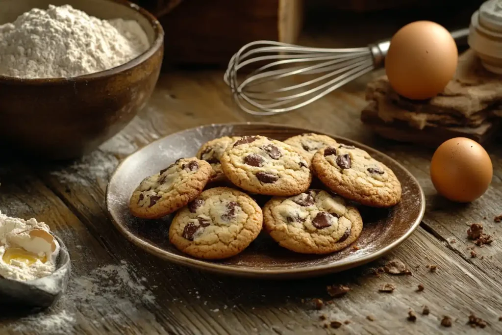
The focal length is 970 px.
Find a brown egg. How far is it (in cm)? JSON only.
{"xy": [421, 60], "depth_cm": 77.5}
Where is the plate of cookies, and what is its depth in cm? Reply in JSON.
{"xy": [264, 201], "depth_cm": 68.6}
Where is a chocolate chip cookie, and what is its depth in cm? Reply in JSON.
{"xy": [312, 222], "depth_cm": 65.3}
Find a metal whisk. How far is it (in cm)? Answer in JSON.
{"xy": [298, 72], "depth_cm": 84.9}
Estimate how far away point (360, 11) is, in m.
1.072
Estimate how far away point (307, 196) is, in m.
0.673
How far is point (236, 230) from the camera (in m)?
0.640
